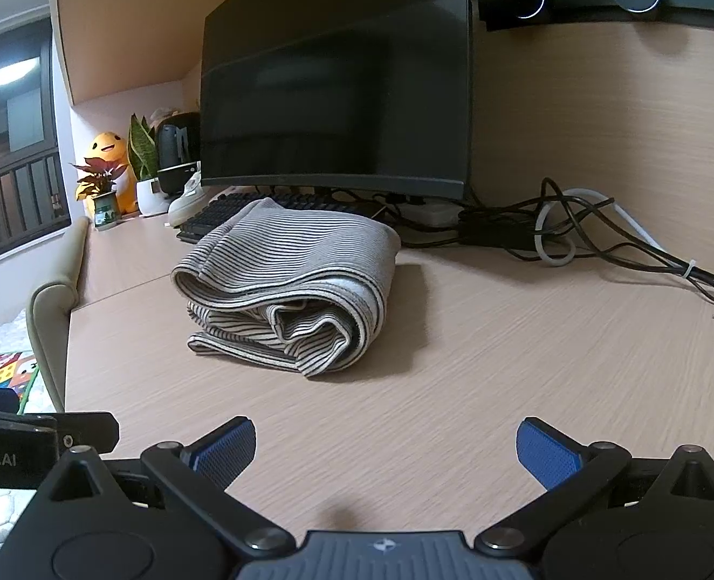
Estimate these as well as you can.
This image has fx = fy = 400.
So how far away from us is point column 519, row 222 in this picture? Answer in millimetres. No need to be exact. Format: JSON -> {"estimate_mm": 461}
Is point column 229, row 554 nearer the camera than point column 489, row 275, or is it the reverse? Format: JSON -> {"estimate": "point column 229, row 554"}
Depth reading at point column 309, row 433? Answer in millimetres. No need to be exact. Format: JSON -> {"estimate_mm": 204}
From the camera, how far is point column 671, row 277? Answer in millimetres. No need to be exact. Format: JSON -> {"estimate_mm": 338}
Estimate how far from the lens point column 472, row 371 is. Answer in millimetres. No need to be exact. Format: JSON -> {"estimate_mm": 239}
